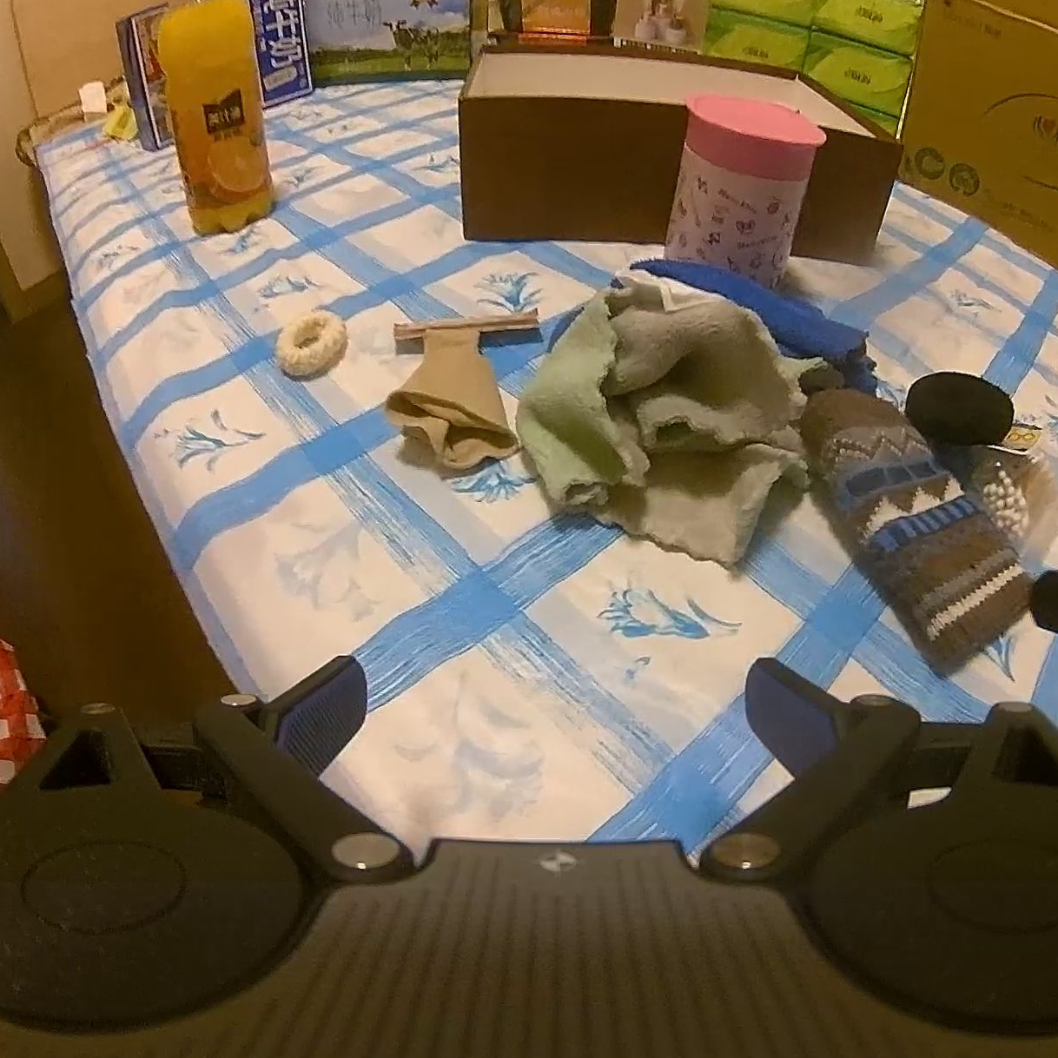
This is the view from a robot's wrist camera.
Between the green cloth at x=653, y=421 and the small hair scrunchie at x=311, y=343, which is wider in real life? The green cloth.
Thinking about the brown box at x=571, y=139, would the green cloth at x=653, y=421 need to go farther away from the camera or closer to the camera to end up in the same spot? Farther.
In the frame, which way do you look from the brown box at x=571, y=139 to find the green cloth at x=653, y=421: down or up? Down.
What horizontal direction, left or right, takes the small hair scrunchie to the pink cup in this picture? Right.
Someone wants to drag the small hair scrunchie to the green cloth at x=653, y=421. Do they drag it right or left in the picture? Right.
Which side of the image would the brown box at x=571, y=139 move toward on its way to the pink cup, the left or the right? Right.
